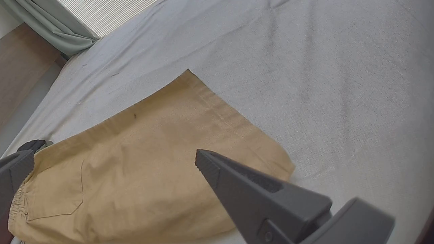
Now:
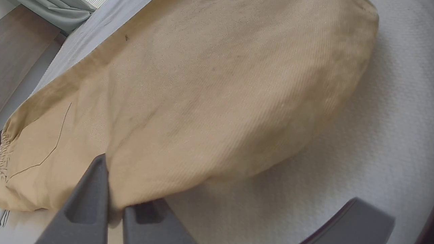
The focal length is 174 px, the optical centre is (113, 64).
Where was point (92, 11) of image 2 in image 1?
[95, 40]
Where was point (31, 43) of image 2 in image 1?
[32, 64]
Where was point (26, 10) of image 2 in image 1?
[30, 30]
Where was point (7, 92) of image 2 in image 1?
[6, 112]
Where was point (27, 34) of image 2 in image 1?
[29, 54]
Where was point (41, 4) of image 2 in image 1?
[46, 27]
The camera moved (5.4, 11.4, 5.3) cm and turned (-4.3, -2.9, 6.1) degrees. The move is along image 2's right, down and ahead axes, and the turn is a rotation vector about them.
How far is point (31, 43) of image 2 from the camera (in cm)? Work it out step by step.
In image 1: (32, 64)
Lens distortion: too large to triangulate
Depth by eye ≈ 113.4 cm
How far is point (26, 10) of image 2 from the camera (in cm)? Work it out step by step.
In image 1: (30, 30)
Lens distortion: too large to triangulate
Depth by eye ≈ 122.4 cm
